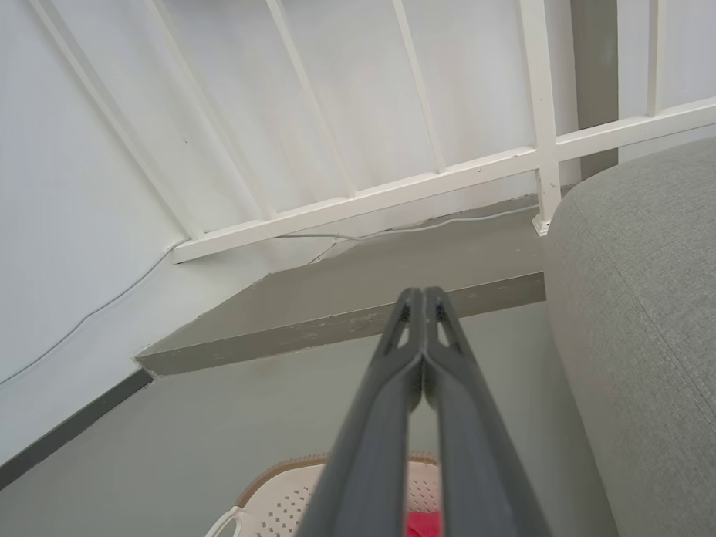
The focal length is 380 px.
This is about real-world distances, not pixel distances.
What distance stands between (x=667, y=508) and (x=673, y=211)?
0.722ft

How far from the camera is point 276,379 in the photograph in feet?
2.686

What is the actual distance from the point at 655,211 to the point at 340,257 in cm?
78.0

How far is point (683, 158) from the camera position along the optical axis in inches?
12.53

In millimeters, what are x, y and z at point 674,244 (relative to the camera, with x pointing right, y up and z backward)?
(236, 18, -250)

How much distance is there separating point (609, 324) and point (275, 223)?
703 millimetres

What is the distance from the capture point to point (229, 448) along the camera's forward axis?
720 mm

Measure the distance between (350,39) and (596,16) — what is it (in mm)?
524

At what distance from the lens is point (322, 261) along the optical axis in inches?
41.00

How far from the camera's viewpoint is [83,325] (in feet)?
2.904

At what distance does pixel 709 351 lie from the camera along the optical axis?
0.615ft

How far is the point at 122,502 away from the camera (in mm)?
711

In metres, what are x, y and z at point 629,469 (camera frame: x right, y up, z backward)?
(0.187, -0.140, -0.233)

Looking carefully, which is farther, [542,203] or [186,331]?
[186,331]

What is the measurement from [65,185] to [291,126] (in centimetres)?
48.5

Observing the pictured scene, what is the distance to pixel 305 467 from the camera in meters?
0.467

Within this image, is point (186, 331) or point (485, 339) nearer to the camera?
point (485, 339)

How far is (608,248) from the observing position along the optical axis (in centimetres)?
30.1

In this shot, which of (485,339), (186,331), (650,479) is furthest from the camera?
(186,331)

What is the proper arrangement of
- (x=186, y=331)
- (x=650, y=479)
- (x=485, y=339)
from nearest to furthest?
(x=650, y=479)
(x=485, y=339)
(x=186, y=331)

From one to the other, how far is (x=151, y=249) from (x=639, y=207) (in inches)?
37.33

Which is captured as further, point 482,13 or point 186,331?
point 186,331

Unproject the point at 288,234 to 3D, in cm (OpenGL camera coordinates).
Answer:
(-16.5, 8.2, -93.4)
